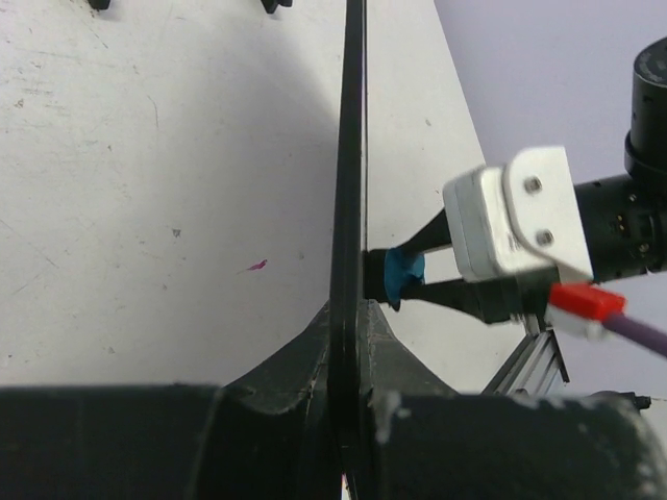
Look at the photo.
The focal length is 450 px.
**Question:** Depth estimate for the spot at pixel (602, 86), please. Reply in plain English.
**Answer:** The spot at pixel (602, 86) has a depth from the camera of 615 millimetres.

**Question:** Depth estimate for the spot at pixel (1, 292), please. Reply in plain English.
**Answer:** The spot at pixel (1, 292) has a depth from the camera of 185 millimetres.

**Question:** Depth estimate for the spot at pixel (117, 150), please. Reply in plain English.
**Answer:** The spot at pixel (117, 150) has a depth from the camera of 237 millimetres.

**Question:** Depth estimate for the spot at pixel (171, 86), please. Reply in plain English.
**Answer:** The spot at pixel (171, 86) has a depth from the camera of 273 millimetres.

